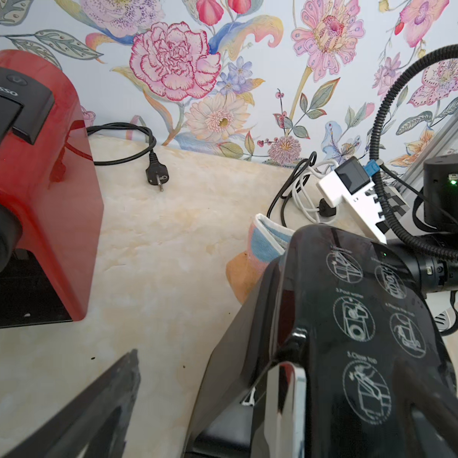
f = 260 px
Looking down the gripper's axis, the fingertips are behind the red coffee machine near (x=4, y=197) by 9.4 cm.
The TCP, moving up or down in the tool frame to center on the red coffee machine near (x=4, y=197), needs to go 2.7 cm up.
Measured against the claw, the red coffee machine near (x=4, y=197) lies left.
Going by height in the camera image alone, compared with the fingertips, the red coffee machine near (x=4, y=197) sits higher.
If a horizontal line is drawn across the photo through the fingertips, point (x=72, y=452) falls below it.
